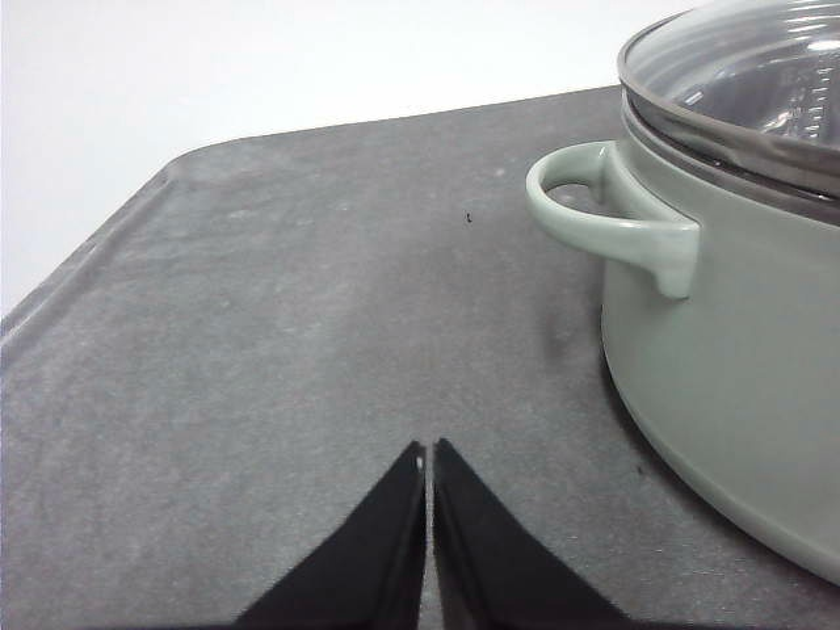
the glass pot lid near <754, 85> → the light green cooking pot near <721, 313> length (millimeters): 161
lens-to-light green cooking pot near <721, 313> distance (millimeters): 169
